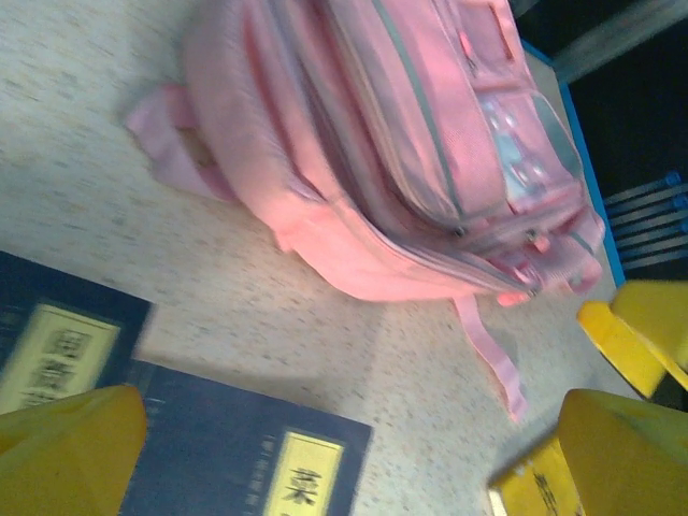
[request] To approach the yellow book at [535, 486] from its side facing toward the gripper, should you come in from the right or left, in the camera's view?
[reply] left
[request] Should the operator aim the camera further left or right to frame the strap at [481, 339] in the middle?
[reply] right
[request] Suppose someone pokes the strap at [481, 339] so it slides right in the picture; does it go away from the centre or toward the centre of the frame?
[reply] away from the centre
